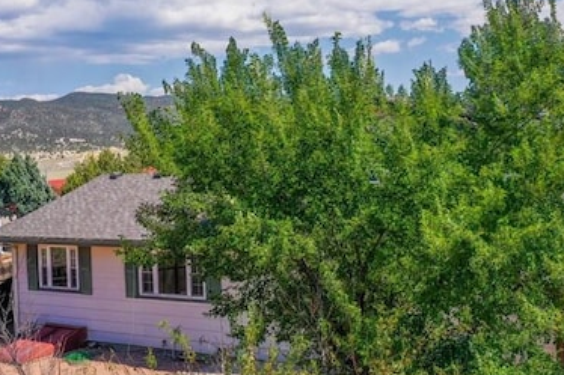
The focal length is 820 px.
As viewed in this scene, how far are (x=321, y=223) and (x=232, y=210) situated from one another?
112 cm

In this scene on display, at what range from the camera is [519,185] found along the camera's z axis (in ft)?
31.5

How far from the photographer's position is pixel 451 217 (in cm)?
913

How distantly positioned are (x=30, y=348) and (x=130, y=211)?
4513 millimetres

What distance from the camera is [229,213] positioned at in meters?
10.3

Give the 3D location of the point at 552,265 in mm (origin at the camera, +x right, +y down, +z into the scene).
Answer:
(3048, 883, 9158)

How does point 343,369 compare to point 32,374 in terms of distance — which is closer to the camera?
point 343,369

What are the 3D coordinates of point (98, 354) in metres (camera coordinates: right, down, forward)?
(-4.63, 4.24, 21.05)

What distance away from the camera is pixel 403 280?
9.42 m

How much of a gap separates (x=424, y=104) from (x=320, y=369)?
355 centimetres

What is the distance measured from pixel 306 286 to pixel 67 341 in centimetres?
1284

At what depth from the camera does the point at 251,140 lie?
1038 cm

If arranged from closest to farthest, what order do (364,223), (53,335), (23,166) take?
1. (364,223)
2. (53,335)
3. (23,166)

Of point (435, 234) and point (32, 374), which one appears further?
point (32, 374)

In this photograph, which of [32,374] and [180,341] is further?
[32,374]

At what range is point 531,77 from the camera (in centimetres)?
995

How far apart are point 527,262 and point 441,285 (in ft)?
3.27

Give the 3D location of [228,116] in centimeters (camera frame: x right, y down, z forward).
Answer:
(-69, -92, 1073)

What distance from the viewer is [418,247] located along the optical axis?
9260 millimetres

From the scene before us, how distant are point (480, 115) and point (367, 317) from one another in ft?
9.90

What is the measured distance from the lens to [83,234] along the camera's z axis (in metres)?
21.8

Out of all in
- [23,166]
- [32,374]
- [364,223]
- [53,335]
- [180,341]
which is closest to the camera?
[180,341]

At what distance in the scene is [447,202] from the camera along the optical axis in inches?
377
